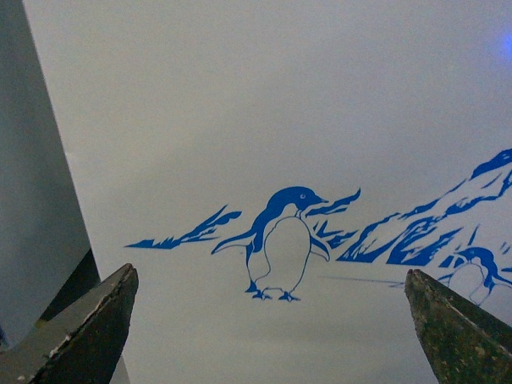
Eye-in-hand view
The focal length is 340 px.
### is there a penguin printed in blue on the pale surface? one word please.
yes

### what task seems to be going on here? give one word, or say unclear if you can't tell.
unclear

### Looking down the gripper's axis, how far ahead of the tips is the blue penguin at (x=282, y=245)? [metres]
0.136 m

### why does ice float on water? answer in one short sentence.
ice floats because it's less dense than liquid water.

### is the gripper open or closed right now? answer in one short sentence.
the gripper is open.

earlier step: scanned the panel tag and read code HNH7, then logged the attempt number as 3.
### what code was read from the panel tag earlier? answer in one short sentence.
the code read from the panel tag was HNH7.

